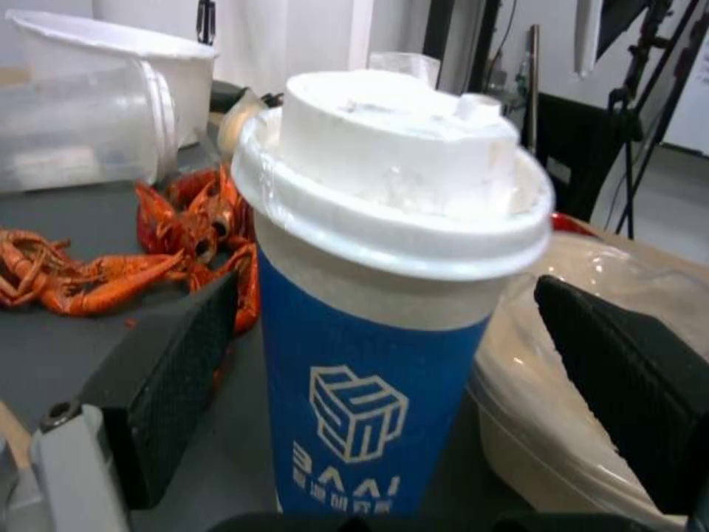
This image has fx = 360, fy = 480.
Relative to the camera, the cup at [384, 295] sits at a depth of 7.7 cm.
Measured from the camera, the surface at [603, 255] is 25.1 cm away.
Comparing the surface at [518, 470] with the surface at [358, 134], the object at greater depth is the surface at [518, 470].
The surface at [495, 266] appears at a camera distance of 7.6 cm.
